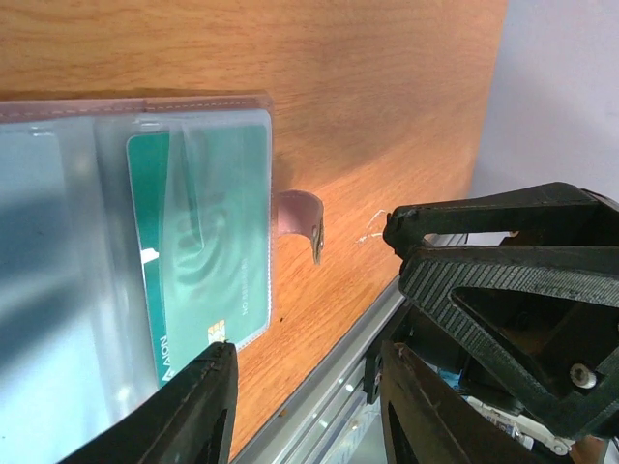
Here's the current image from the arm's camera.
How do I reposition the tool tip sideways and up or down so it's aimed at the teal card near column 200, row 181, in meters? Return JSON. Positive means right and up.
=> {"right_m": -0.04, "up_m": 0.03}
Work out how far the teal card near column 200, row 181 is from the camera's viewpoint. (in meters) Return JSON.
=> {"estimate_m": 0.12}
